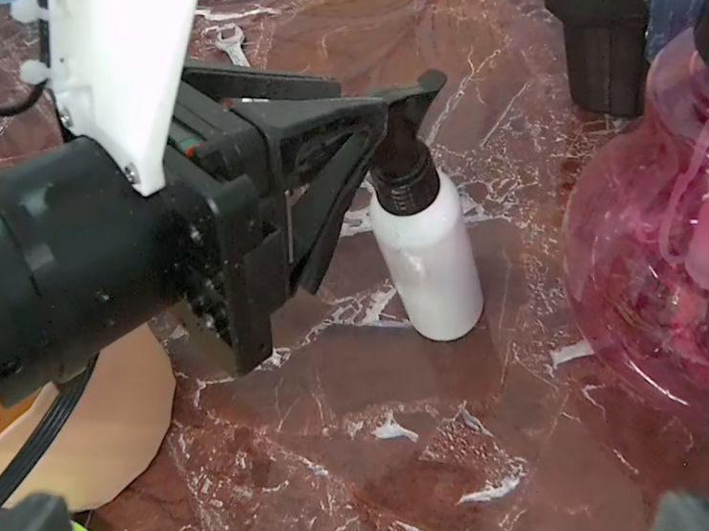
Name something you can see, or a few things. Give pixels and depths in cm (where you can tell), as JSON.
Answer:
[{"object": "pink spray bottle", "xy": [661, 230]}, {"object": "white spray bottle", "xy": [426, 259], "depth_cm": 33.1}]

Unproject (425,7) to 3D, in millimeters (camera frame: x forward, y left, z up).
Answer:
(559, -64, 220)

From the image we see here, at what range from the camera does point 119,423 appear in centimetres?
36.3

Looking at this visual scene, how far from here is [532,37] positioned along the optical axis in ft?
1.660

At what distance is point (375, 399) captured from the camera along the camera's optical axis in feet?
1.304

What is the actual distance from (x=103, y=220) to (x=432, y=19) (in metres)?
0.440

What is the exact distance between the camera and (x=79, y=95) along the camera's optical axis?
19.1cm

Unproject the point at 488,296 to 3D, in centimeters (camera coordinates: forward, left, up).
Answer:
(40.8, -8.3, -1.5)

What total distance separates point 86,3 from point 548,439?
0.299 meters

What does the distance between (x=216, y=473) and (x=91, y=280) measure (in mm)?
250

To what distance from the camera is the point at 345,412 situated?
1.305 ft

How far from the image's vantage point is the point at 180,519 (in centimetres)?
39.4

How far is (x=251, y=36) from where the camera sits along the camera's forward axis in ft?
1.983

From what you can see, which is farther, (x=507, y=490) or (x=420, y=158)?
(x=507, y=490)

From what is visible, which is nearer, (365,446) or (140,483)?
(365,446)

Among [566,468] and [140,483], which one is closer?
[566,468]

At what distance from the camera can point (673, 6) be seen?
1.111ft
